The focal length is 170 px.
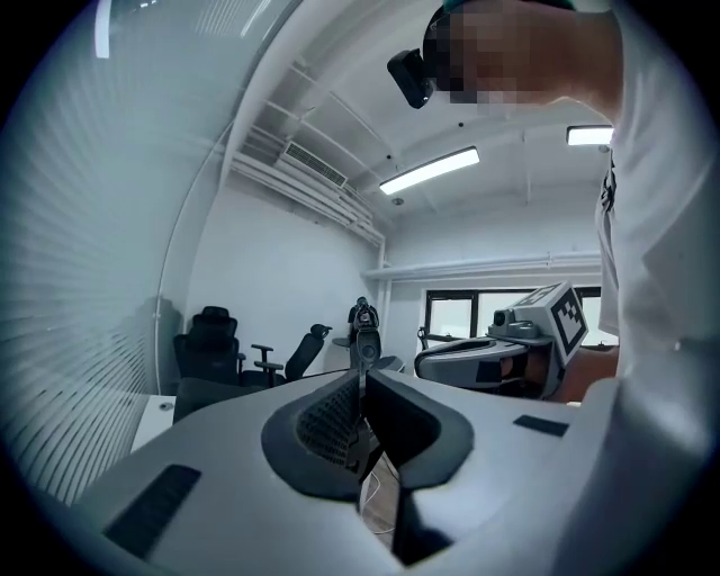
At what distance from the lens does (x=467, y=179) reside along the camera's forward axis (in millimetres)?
2275

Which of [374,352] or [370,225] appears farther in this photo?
[370,225]

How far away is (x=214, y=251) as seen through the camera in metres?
1.713

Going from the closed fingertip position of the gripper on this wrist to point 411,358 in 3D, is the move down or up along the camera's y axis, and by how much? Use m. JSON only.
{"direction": "down", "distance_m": 1.387}

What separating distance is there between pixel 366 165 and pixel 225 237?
91.80 inches

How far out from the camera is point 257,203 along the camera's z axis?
209.2cm

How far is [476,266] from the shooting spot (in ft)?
8.237

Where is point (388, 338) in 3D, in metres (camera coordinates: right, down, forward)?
(0.603, 1.111, 3.629)

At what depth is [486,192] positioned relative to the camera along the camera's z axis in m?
2.428

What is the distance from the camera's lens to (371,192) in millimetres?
2942

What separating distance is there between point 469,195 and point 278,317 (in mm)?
3879

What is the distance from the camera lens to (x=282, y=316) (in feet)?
7.801

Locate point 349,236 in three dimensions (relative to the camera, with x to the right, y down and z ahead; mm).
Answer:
(-243, -1034, 3341)

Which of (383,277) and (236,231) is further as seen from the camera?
(383,277)

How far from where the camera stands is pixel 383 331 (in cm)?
360.5

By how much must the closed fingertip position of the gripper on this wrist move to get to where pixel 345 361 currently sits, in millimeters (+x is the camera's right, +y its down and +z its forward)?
(-313, 1415, 3088)

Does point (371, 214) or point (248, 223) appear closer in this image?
point (248, 223)

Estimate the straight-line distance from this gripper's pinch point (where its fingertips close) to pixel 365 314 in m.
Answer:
2.356

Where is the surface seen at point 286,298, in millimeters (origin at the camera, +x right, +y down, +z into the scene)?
(-1129, 164, 2428)

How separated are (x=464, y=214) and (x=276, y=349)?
13.235ft

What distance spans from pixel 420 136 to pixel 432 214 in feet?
5.520

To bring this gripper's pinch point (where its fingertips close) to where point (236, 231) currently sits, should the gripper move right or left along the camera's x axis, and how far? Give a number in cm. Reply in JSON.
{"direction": "left", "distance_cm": 167.3}

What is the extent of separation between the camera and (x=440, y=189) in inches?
103.80

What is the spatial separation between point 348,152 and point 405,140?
0.853 m

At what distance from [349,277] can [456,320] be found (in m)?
2.291
